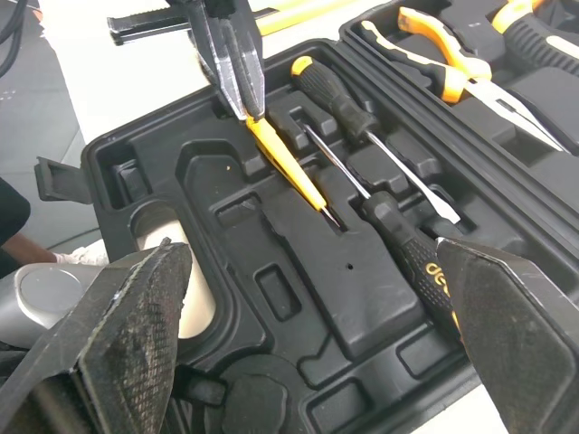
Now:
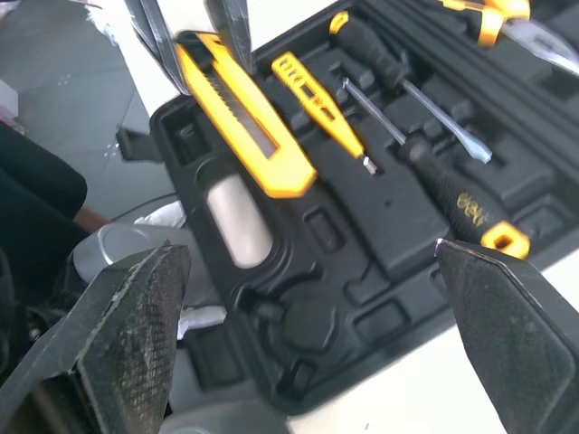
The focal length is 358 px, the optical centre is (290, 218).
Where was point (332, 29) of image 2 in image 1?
[294, 70]
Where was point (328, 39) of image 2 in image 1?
[290, 80]
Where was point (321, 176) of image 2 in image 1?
[276, 229]
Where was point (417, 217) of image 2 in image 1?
[382, 283]
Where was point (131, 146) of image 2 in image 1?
[52, 180]
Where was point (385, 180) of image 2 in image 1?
[348, 238]
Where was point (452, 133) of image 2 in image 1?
[420, 190]
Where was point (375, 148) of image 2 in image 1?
[337, 201]
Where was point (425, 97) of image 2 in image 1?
[390, 150]
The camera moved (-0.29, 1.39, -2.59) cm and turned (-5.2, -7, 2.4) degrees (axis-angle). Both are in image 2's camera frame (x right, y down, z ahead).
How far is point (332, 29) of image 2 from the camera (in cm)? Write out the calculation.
Match in image 1: (294, 70)
Lens distortion: small
Corrected for the turn = (294, 70) rotated by (5.2, 7, -2.4) degrees = (332, 28)
Parallax in y = 28 - 29 = -1 px, too small to triangulate
Depth ≈ 26.7 cm
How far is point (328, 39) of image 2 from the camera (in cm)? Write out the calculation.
Match in image 1: (290, 80)
Lens distortion: small
Corrected for the turn = (290, 80) rotated by (5.2, 7, -2.4) degrees = (328, 39)
Parallax in x = 328 - 328 = 0 px, too small to triangulate
Depth ≈ 27.4 cm
